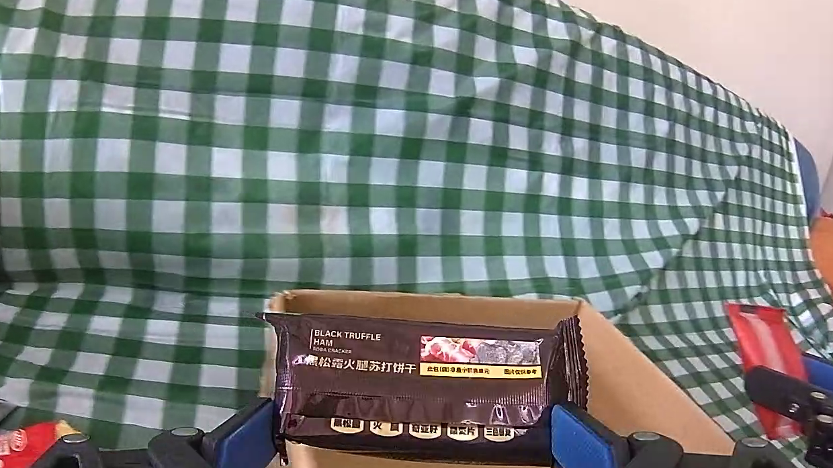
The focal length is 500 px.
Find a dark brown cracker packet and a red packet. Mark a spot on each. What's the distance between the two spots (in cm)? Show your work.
Dark brown cracker packet: pixel (370, 385), depth ≈ 13.2 cm
Red packet: pixel (766, 343), depth ≈ 21.9 cm
Gap in the image plane ≈ 19.9 cm
Depth gap = 21.9 − 13.2 = 8.7 cm
Total distance = √(gap in the image plane² + depth gap²) = √(19.9² + 8.7²) = 21.7 cm
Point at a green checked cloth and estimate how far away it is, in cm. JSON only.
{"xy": [195, 116], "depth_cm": 45.6}
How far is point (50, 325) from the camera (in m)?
0.394
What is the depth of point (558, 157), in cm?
66.6
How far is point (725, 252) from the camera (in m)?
0.865
